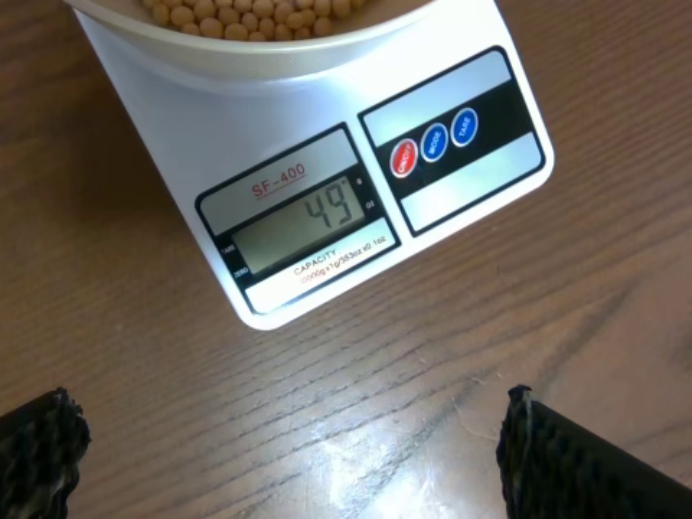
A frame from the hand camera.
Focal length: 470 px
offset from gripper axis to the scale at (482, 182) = 7.9 centimeters right / 1.5 centimeters up
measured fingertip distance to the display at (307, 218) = 10.6 centimeters
